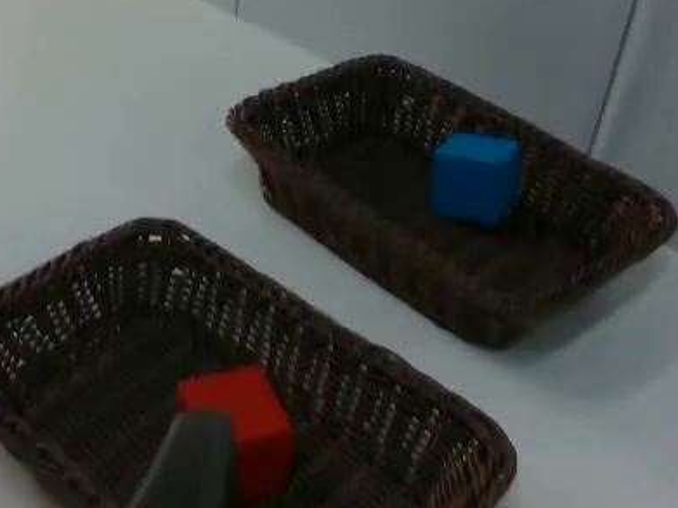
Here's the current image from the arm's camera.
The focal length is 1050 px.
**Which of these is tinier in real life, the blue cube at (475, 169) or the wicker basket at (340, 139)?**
blue cube

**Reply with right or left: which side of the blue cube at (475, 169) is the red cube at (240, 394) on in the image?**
left

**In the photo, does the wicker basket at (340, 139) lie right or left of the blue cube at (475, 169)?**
left

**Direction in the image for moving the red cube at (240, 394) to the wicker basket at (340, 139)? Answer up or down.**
up

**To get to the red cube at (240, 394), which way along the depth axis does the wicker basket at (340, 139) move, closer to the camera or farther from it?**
closer

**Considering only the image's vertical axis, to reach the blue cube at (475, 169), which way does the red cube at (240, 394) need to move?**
up

